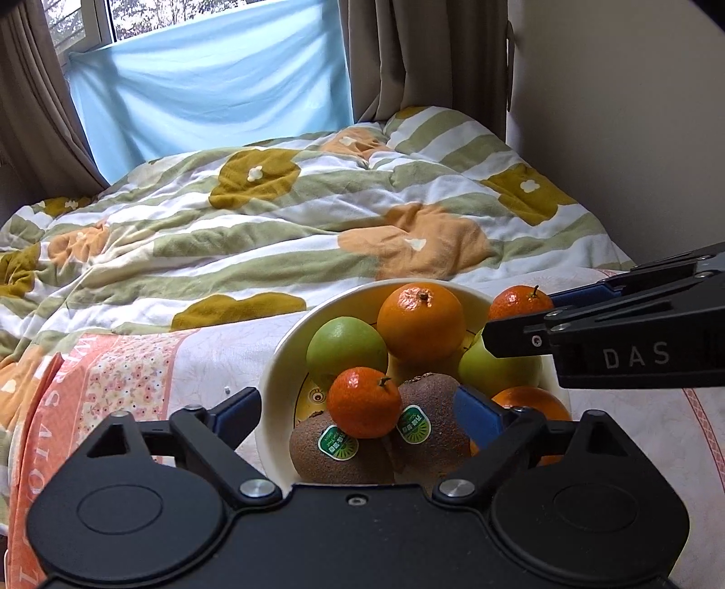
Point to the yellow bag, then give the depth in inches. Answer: I don't see a yellow bag.
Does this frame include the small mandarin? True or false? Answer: true
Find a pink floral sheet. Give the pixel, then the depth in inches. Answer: (136, 376), 10.1 inches
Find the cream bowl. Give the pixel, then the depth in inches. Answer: (281, 363), 8.8 inches
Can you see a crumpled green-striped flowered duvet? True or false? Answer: true
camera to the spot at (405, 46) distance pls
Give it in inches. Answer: Maybe 31.5 inches.
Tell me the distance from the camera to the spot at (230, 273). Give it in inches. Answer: Around 24.0 inches.
